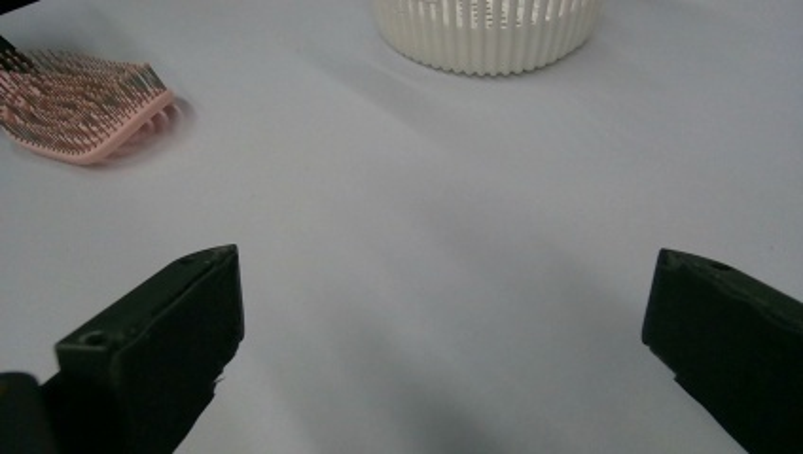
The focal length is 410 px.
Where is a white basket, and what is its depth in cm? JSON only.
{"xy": [533, 31], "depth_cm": 22.1}
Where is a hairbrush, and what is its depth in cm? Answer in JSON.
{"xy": [78, 99], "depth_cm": 26.9}
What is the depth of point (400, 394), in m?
0.145
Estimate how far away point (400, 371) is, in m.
0.150
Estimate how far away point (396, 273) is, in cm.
17.4
